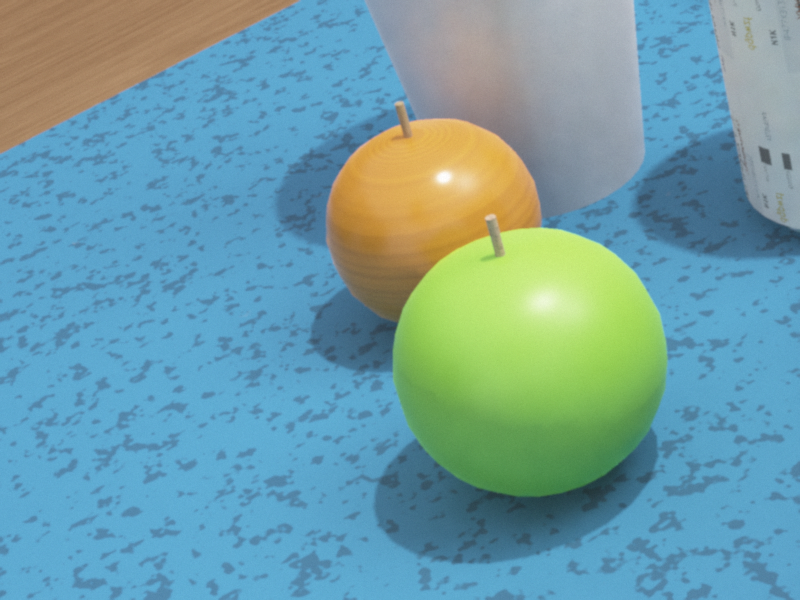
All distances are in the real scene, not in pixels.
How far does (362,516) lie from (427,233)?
0.08 m

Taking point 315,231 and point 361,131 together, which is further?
point 361,131

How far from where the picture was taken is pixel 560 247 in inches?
17.76

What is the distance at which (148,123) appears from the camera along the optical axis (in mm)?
730

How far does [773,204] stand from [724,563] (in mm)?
137

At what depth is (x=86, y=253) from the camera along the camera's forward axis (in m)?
0.65

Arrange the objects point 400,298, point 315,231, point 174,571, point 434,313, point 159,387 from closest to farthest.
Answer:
point 434,313, point 174,571, point 400,298, point 159,387, point 315,231

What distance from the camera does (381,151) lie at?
529mm

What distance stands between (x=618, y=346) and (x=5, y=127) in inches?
86.10

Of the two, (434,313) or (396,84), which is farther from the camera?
(396,84)

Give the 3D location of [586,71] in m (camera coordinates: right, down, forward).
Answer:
(0.054, -0.066, 0.564)

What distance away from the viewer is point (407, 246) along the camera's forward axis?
51.6cm

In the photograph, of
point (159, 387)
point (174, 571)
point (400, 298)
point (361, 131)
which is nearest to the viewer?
point (174, 571)

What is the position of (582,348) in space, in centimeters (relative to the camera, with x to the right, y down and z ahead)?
(4.1, 1.1, 43.6)

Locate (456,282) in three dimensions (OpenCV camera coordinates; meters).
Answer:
(0.013, -0.004, 0.449)

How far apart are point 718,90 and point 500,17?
11.4cm

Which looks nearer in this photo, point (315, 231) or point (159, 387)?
point (159, 387)

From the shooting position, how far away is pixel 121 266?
63.4 centimetres

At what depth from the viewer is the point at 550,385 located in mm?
434

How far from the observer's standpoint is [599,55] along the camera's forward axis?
56.4cm

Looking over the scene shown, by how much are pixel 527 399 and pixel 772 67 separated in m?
0.13

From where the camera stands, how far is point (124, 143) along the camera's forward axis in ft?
2.36

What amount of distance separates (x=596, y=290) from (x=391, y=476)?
0.08 meters
